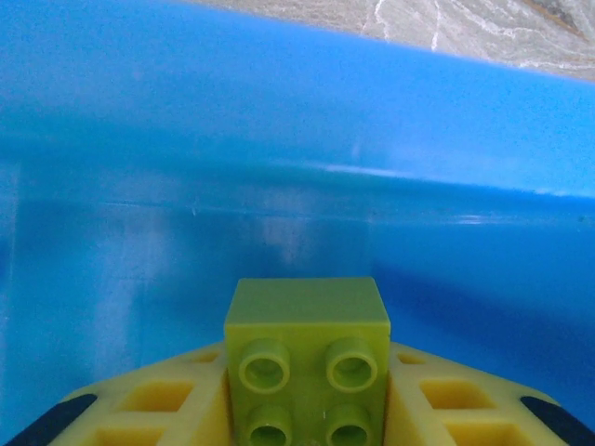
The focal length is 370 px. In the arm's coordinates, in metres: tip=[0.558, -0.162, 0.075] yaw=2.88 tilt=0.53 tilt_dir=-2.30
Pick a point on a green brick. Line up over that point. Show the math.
Green brick: pixel (307, 321)
Where the gripper would land: (307, 360)
Gap right in the picture ~ -0.005 m
Gap up in the picture ~ 0.015 m
Picture right, in the arm's axes = (cos(yaw), sin(yaw)) = (cos(2.88), sin(2.88)) = (-0.966, 0.259)
Picture up, in the arm's axes = (-sin(yaw), cos(yaw)) = (-0.259, -0.966)
Move = gap right * picture right + gap up * picture up = -0.005 * (-0.966, 0.259) + 0.015 * (-0.259, -0.966) = (0.001, -0.016) m
New position = tip + move = (0.558, -0.162) + (0.001, -0.016) = (0.559, -0.178) m
Length of the move = sqrt(0.001**2 + (-0.016)**2) = 0.016 m
Lined up already (within 0.02 m)? 0.016 < 0.02, so yes
